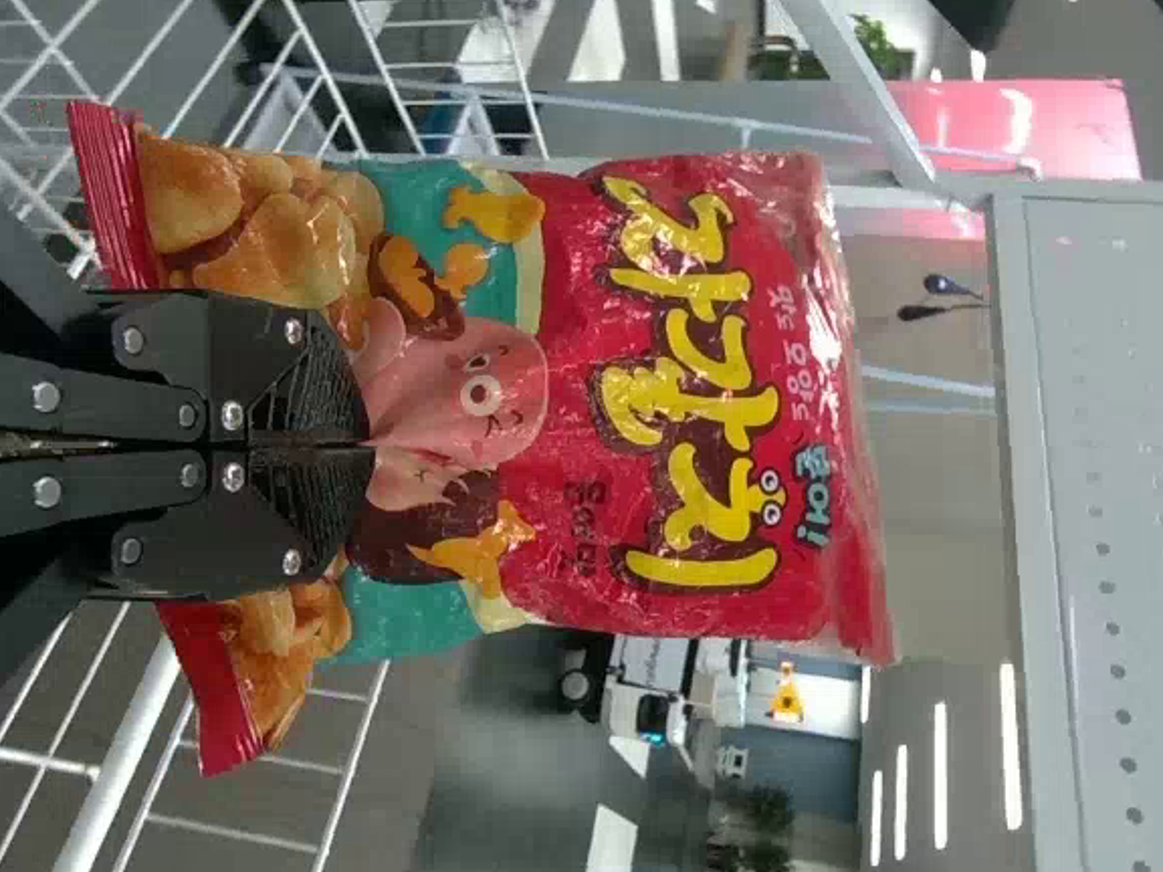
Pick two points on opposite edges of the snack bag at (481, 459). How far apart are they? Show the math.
Physical span ~ 12.1 cm
Edge pixels: (481, 631), (483, 169)
Apparent span = sqrt((483 - 481)**2 + (631 - 169)**2) = 462 px
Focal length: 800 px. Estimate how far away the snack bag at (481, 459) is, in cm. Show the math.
Distance from the camera = focal length * physical span / apparent span = 800 * 12.1 / 462 = 21.0 cm
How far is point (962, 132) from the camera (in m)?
2.00
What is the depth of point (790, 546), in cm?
21.1
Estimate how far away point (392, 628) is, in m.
0.20
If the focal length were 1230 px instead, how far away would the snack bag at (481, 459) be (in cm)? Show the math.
Distance from the camera = focal length * physical span / apparent span = 1230 * 12.1 / 462 = 32.2 cm
